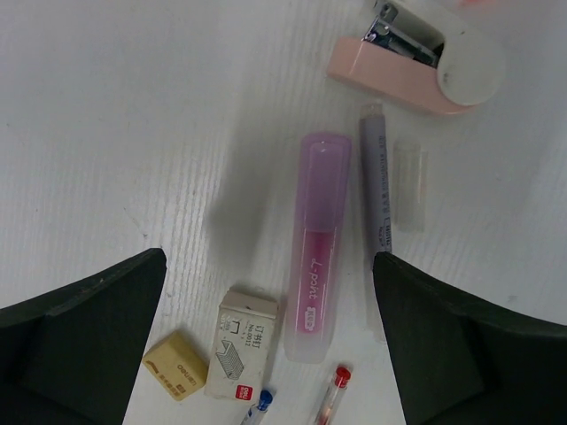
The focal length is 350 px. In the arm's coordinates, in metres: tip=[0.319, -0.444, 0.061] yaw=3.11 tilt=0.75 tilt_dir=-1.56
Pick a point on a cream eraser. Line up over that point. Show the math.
Cream eraser: pixel (172, 360)
Where the gripper would land: (271, 242)
Offset right in the image ≈ -0.053 m
Offset up in the image ≈ -0.065 m
Image right, in the arm's axes = (cos(yaw), sin(yaw)) = (cos(3.11), sin(3.11)) = (-1.000, 0.032)
Image up, in the arm's axes = (-sin(yaw), cos(yaw)) = (-0.032, -1.000)
Move = offset right × image right + offset up × image up = -0.053 × (-1.000, 0.032) + (-0.065) × (-0.032, -1.000) = (0.055, 0.063) m
New position = tip + move = (0.319, -0.444) + (0.055, 0.063) = (0.374, -0.381) m
Length of the move = √(0.055² + 0.063²) = 0.084 m
Lined up to begin with (within 0.02 m)? 0.084 ≥ 0.02, so no
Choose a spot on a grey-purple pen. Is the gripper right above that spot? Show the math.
Grey-purple pen: pixel (373, 121)
Where the gripper would land: (271, 242)
Offset right in the image ≈ 0.046 m
Offset up in the image ≈ 0.058 m
Image right, in the arm's axes = (cos(yaw), sin(yaw)) = (cos(3.11), sin(3.11)) = (-1.000, 0.032)
Image up, in the arm's axes = (-sin(yaw), cos(yaw)) = (-0.032, -1.000)
Move = offset right × image right + offset up × image up = 0.046 × (-1.000, 0.032) + 0.058 × (-0.032, -1.000) = (-0.048, -0.057) m
New position = tip + move = (0.319, -0.444) + (-0.048, -0.057) = (0.271, -0.501) m
Length of the move = √((-0.048)² + (-0.057)²) = 0.075 m
Lined up (within 0.02 m)? 0.075 ≥ 0.02, so no
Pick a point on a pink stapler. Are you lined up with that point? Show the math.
Pink stapler: pixel (420, 57)
Where the gripper would land: (271, 242)
Offset right in the image ≈ 0.061 m
Offset up in the image ≈ 0.083 m
Image right, in the arm's axes = (cos(yaw), sin(yaw)) = (cos(3.11), sin(3.11)) = (-1.000, 0.032)
Image up, in the arm's axes = (-sin(yaw), cos(yaw)) = (-0.032, -1.000)
Move = offset right × image right + offset up × image up = 0.061 × (-1.000, 0.032) + 0.083 × (-0.032, -1.000) = (-0.064, -0.081) m
New position = tip + move = (0.319, -0.444) + (-0.064, -0.081) = (0.255, -0.525) m
Length of the move = √((-0.064)² + (-0.081)²) = 0.103 m
Lined up (within 0.02 m)? 0.103 ≥ 0.02, so no
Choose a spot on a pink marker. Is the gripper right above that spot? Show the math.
Pink marker: pixel (325, 150)
Where the gripper would land: (271, 242)
Offset right in the image ≈ 0.025 m
Offset up in the image ≈ 0.045 m
Image right, in the arm's axes = (cos(yaw), sin(yaw)) = (cos(3.11), sin(3.11)) = (-1.000, 0.032)
Image up, in the arm's axes = (-sin(yaw), cos(yaw)) = (-0.032, -1.000)
Move = offset right × image right + offset up × image up = 0.025 × (-1.000, 0.032) + 0.045 × (-0.032, -1.000) = (-0.026, -0.044) m
New position = tip + move = (0.319, -0.444) + (-0.026, -0.044) = (0.293, -0.488) m
Length of the move = √((-0.026)² + (-0.044)²) = 0.051 m
Lined up (within 0.02 m)? 0.051 ≥ 0.02, so no
